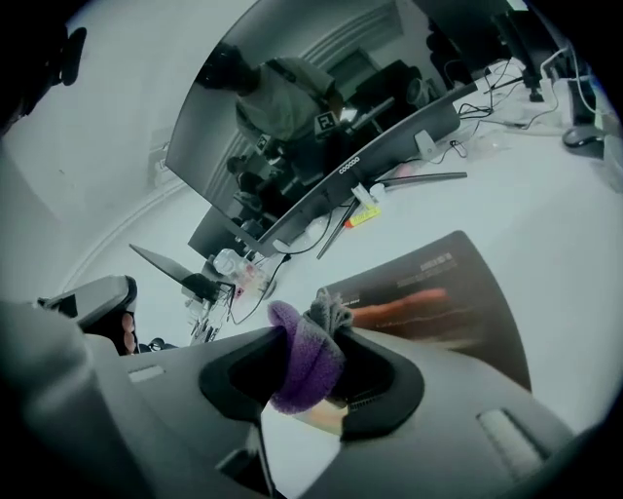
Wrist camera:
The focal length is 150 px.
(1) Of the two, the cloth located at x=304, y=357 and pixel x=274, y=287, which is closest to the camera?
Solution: the cloth located at x=304, y=357
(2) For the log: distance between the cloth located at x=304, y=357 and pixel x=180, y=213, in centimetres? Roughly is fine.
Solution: Looks like 401 centimetres.
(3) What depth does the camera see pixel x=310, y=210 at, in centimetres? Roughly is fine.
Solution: Maybe 42 centimetres.
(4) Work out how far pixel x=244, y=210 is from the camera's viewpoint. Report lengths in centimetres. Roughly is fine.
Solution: 34 centimetres, roughly.
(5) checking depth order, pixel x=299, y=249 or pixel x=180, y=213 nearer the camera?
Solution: I'd say pixel x=299, y=249.
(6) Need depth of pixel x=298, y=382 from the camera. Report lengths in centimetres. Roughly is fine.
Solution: Roughly 8 centimetres from the viewpoint.
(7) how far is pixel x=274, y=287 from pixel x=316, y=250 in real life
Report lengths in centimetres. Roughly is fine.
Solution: 17 centimetres or so.
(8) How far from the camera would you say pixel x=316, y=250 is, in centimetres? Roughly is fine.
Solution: Maybe 38 centimetres.
